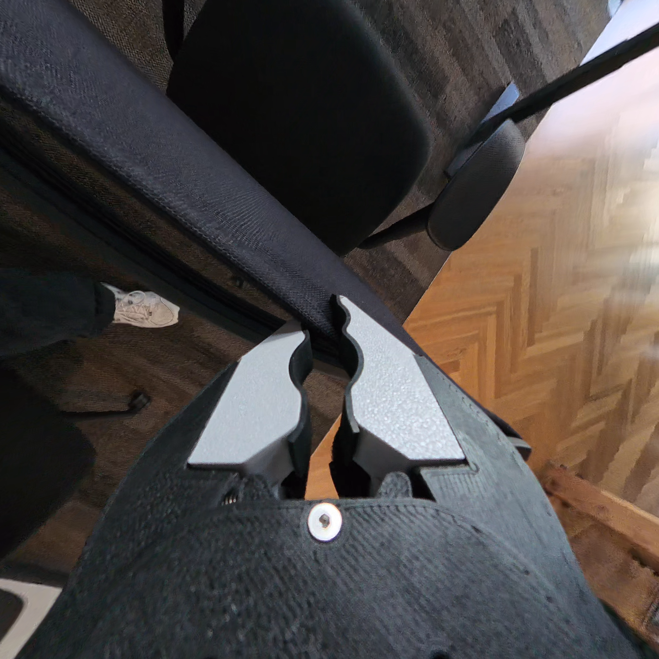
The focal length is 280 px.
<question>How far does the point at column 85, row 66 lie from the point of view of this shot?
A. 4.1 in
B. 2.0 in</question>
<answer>A. 4.1 in</answer>
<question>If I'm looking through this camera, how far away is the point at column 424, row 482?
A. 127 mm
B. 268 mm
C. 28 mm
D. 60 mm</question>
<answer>D. 60 mm</answer>
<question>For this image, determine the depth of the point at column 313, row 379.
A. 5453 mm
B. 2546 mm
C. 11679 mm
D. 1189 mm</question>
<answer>D. 1189 mm</answer>
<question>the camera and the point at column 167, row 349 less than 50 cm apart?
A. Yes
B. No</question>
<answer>B. No</answer>
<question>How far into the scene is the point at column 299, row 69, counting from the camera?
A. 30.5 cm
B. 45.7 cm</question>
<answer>B. 45.7 cm</answer>
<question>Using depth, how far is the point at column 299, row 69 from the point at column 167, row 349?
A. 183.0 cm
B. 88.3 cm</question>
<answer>B. 88.3 cm</answer>
